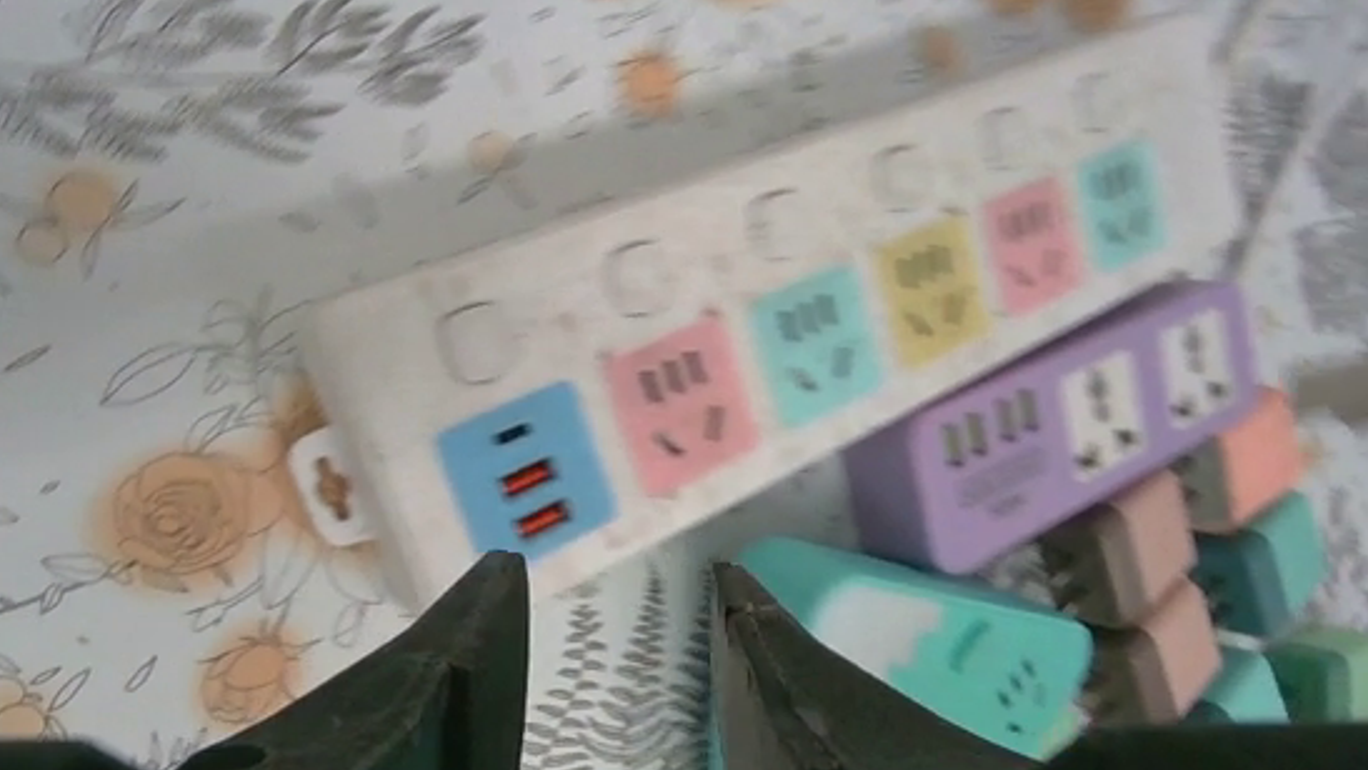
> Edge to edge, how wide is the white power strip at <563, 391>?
Around 0.075 m.
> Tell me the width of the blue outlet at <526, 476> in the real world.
Around 0.033 m.
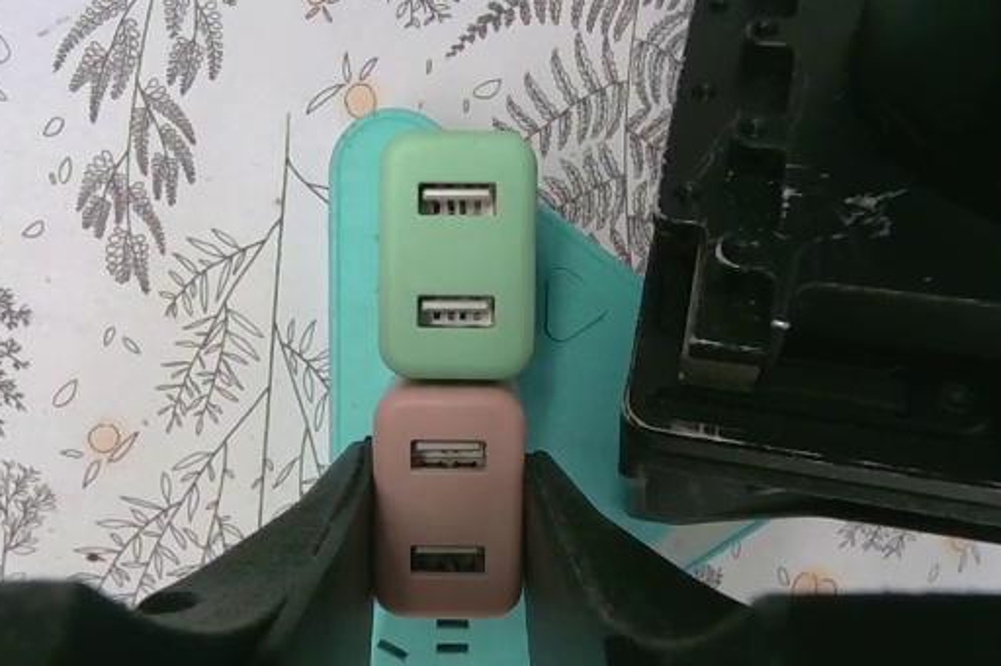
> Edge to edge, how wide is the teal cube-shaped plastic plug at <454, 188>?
Around 0.026 m.
